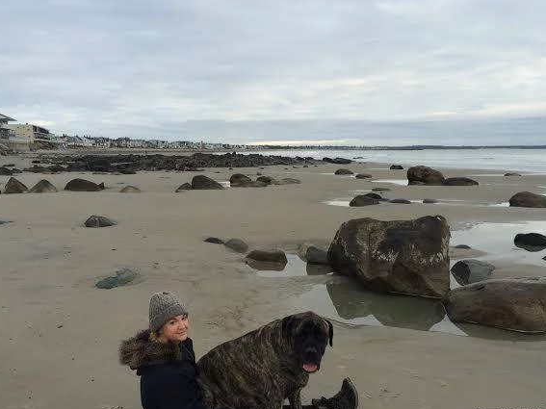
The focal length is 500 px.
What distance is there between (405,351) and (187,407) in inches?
122

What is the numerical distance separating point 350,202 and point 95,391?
1424cm

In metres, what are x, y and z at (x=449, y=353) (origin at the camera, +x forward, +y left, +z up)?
(5.54, -1.94, -1.65)

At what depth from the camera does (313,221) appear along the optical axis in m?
13.5

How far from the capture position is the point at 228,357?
366 centimetres

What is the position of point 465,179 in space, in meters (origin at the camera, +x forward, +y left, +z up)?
(26.46, -10.08, 1.30)

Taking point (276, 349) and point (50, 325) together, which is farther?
point (50, 325)

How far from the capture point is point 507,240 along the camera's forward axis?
11.5 m

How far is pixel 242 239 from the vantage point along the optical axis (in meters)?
11.2

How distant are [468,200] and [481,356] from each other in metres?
15.3

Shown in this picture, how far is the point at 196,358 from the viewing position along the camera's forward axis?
17.1ft

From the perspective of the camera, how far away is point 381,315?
7023 mm

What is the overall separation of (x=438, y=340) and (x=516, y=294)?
1.33m

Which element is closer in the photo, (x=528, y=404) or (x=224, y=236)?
(x=528, y=404)

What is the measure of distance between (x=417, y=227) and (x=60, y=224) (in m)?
8.29

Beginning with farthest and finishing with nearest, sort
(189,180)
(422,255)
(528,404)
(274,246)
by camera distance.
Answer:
(189,180)
(274,246)
(422,255)
(528,404)

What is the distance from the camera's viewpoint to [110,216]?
528 inches

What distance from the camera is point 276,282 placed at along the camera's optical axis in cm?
813

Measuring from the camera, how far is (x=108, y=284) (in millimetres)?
7326

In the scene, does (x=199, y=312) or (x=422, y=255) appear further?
(x=422, y=255)

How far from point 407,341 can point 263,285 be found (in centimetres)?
265

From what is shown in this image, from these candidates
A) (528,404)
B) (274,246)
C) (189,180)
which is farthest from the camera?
(189,180)

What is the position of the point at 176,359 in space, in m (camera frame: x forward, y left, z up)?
(3.38, 0.66, -1.06)
